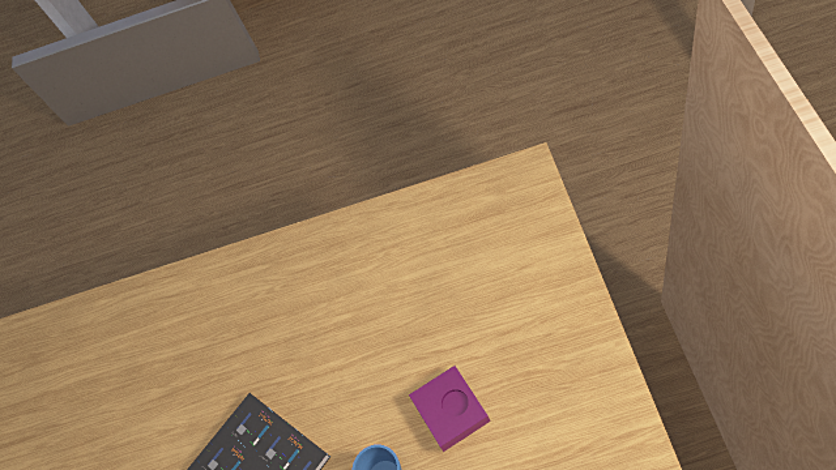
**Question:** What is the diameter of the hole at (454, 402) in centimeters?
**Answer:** 4 centimeters

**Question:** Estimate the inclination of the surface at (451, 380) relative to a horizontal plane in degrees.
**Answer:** 0°

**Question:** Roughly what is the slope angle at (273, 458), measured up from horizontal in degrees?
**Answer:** 0°

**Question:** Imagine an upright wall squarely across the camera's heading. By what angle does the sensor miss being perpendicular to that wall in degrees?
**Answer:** 32°

